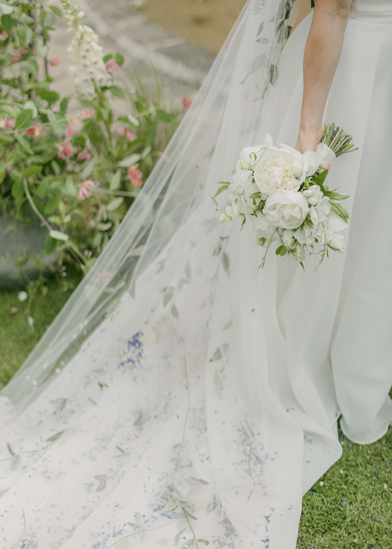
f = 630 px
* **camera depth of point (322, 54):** 1.3 m.
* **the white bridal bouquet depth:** 1.2 m.
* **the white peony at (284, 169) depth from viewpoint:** 1.2 m.
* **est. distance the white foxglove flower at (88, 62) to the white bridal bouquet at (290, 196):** 0.9 m.
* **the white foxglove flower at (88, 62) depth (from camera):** 1.7 m.
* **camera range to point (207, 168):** 1.6 m.
